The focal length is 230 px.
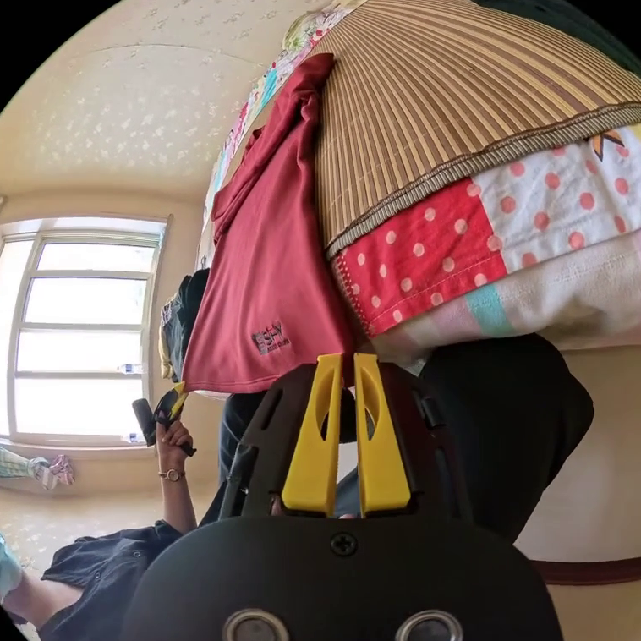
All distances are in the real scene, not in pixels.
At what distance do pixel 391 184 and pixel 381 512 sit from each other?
184 mm

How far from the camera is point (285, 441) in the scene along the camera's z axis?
7.1 cm

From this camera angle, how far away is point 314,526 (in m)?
0.040

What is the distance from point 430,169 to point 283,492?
0.180 meters

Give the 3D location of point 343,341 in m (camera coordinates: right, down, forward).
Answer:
(0.018, 0.016, 0.182)

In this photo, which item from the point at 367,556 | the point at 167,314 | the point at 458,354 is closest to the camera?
the point at 367,556

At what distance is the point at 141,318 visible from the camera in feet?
5.659

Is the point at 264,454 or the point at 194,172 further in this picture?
the point at 194,172

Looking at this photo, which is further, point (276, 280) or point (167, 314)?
point (167, 314)

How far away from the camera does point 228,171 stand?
94.8 cm

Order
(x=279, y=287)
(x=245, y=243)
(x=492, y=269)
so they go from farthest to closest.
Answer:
1. (x=245, y=243)
2. (x=279, y=287)
3. (x=492, y=269)

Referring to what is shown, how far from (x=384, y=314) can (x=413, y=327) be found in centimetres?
2.3

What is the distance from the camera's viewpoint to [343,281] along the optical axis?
0.634ft

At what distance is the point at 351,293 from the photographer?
189 millimetres

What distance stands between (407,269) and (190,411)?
2035mm

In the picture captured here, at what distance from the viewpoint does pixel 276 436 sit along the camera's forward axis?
0.237 feet

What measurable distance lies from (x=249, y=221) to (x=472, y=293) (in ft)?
1.439

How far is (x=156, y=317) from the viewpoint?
167.4 cm

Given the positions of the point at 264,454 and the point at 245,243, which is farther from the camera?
the point at 245,243

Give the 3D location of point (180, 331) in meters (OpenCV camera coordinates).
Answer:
(-0.460, 0.020, 0.710)

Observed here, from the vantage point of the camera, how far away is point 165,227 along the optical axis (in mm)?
1828

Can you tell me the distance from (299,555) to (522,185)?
0.174 metres

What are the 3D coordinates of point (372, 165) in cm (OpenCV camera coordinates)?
(3.9, -12.8, 17.1)
